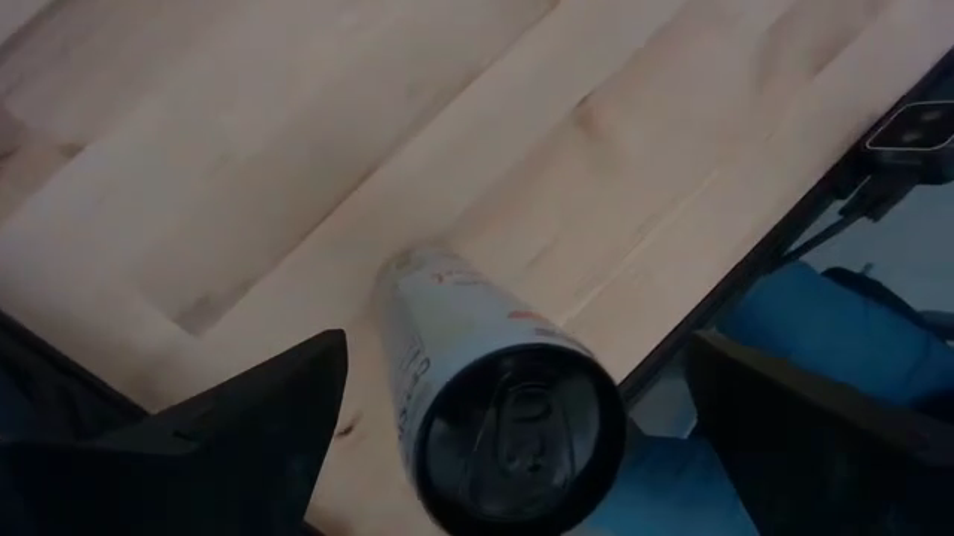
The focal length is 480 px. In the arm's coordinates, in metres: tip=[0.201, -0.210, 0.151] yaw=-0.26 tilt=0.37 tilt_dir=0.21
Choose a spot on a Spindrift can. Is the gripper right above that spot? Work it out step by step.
Spindrift can: pixel (509, 404)
Going straight down, the gripper lands at: (508, 344)
Gap right in the image: about 0.000 m
Gap up in the image: about -0.016 m
Image right, in the arm's axes = (cos(yaw), sin(yaw)) = (cos(-0.26), sin(-0.26)) = (0.966, -0.257)
Image up, in the arm's axes = (-sin(yaw), cos(yaw)) = (0.257, 0.966)
Move = gap right * image right + gap up * image up = 0.000 * (0.966, -0.257) + (-0.016) * (0.257, 0.966) = (-0.004, -0.015) m
New position = tip + move = (0.201, -0.210) + (-0.004, -0.015) = (0.197, -0.225) m
Distance to move = sqrt((-0.004)^2 + (-0.015)^2) = 0.016 m
Lined up (within 0.02 m)? 0.016 < 0.02, so yes
